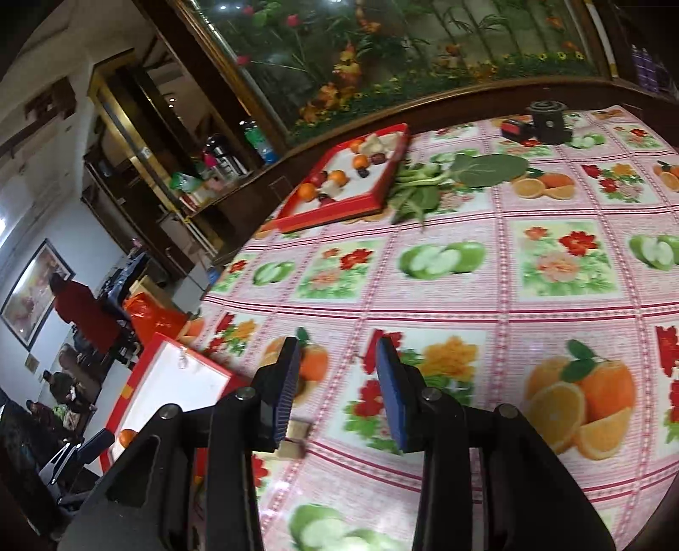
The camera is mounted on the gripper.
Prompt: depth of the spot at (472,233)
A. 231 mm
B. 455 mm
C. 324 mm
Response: A

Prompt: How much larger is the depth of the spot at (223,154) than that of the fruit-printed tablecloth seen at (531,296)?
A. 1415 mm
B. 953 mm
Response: A

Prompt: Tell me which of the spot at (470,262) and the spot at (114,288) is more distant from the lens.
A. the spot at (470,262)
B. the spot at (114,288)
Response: B

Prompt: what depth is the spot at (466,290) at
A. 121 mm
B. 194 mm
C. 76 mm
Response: B

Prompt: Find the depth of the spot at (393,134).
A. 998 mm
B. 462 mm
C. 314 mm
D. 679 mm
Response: B

